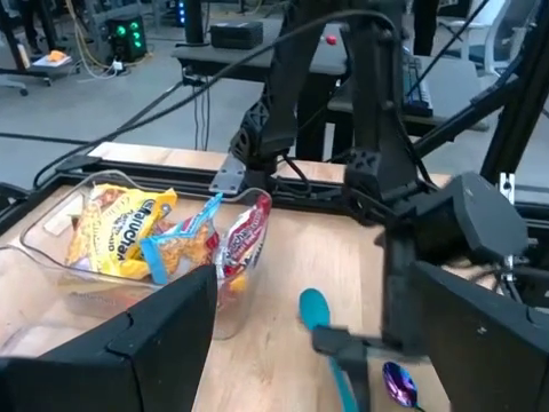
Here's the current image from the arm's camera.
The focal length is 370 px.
The snack bin near (47, 236) sits 41 cm from the camera.
In this image, the snack bin near (47, 236) sits on the gripper's left.
